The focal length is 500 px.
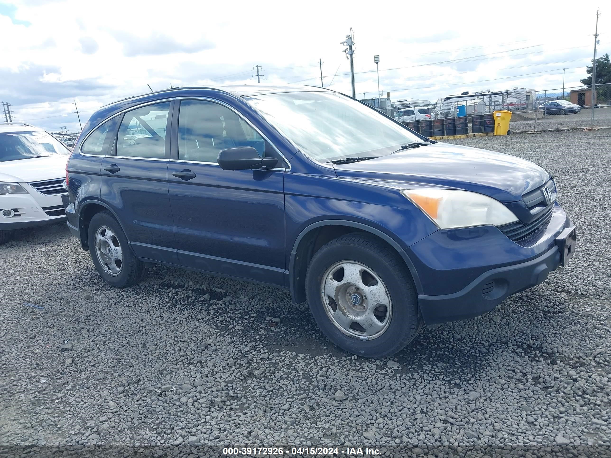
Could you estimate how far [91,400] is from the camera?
320 cm

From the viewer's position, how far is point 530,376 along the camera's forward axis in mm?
3027

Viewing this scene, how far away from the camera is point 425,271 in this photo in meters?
2.99

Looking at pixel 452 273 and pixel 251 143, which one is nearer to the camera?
pixel 452 273

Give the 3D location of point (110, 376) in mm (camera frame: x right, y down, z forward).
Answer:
(-1365, 1033, 3488)

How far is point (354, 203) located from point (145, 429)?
184 centimetres

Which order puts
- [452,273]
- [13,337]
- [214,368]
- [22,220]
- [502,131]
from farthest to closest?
[502,131], [22,220], [13,337], [214,368], [452,273]

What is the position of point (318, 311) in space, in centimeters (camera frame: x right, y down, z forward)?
(9, 59, 354)

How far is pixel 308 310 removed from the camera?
4273 millimetres

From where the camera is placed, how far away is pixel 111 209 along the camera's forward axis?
496 centimetres

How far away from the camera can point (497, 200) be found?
121 inches

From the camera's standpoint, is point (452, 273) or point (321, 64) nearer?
point (452, 273)

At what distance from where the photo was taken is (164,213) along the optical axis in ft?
14.6

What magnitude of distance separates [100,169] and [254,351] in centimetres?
264

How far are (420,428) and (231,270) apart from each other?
1.99 meters

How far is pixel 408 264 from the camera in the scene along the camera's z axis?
305 cm

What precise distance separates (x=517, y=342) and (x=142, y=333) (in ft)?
9.54

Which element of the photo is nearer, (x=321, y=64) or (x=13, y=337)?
(x=13, y=337)

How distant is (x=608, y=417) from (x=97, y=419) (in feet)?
9.37

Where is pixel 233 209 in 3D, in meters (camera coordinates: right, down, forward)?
(-0.56, -0.15, 3.88)

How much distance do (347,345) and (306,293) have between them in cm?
49

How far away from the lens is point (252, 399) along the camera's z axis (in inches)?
121

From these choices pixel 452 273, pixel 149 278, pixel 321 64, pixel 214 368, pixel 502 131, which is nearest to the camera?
pixel 452 273
